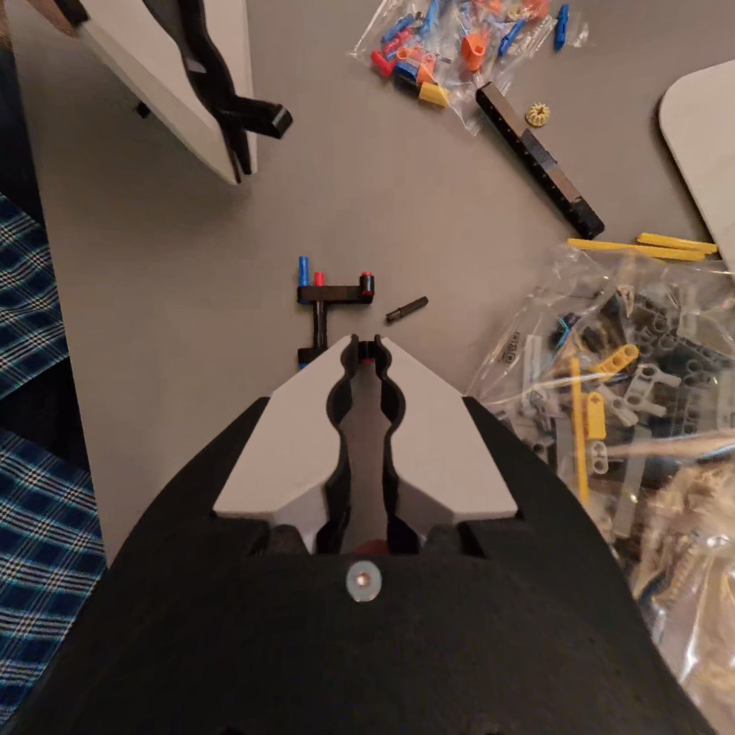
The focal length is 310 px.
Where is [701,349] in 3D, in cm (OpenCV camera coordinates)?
(16.7, -0.9, 15.4)

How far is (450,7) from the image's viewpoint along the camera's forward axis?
7.19 inches

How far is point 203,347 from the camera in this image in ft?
0.541

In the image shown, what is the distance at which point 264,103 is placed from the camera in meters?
0.116

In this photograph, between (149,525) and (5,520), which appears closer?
(149,525)

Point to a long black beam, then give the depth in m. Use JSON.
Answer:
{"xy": [537, 159], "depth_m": 0.166}

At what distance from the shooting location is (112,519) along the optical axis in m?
0.155

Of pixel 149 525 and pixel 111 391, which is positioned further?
pixel 111 391

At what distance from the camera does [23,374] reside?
0.187m

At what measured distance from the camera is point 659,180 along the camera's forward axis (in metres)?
0.173

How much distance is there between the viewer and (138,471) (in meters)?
0.158

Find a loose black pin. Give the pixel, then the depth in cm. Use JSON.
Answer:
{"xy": [407, 308], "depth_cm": 16.1}

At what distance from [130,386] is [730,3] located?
1.348 ft

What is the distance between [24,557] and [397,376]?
9.14 inches

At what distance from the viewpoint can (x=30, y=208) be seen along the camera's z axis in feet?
0.659

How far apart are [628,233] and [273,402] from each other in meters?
0.207

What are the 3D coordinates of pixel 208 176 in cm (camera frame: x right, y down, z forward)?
(-9.0, -10.9, 17.6)

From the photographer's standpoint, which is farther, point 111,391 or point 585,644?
point 111,391

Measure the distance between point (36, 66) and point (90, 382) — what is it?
0.638 feet

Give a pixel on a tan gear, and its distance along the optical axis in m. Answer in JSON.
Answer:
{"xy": [538, 115], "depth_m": 0.176}
